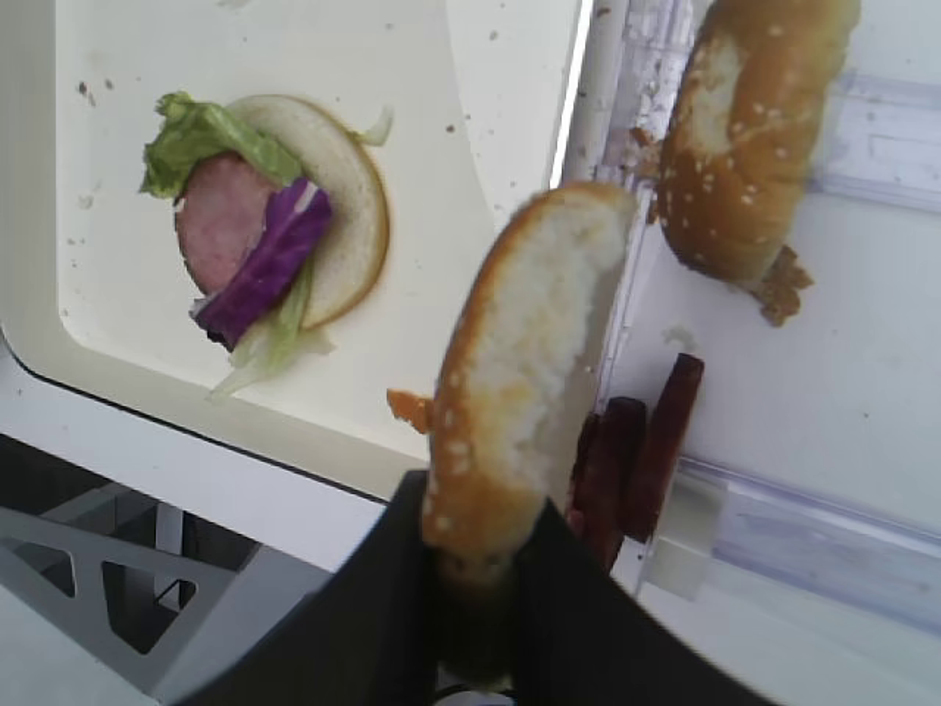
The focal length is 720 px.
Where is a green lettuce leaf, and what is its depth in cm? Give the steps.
Position in the image: (197, 131)
Opposite edges: (147, 144), (280, 144)
Size in the image = 280 - 147 = 133 px
Physical size: about 4.5 cm
Distance = focal length * physical size / size in the image = 720 * 4.5 / 133 = 24.4 cm
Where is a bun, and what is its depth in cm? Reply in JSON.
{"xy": [766, 59], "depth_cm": 15.1}
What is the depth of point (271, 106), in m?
0.273
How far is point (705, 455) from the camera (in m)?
0.253
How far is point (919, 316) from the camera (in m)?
0.220
